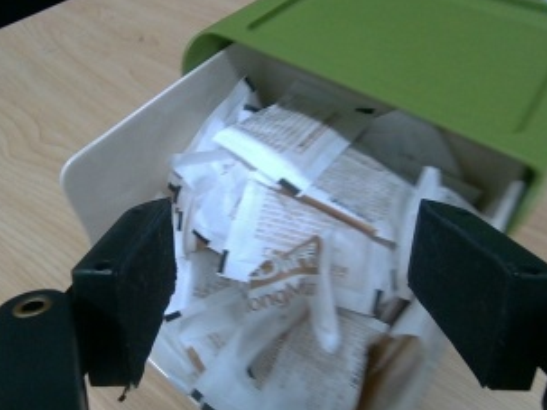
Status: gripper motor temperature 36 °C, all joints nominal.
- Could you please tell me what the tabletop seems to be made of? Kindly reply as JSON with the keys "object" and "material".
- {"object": "tabletop", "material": "wood or wood-look laminate"}
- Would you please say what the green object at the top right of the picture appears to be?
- A green plastic lid
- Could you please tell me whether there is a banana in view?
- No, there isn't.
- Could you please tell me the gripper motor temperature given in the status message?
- The gripper motor temperature is 36 °C.
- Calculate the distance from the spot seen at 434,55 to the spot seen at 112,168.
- 145 mm
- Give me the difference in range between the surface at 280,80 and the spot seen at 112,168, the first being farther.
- 47 mm
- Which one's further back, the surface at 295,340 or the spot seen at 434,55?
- the spot seen at 434,55
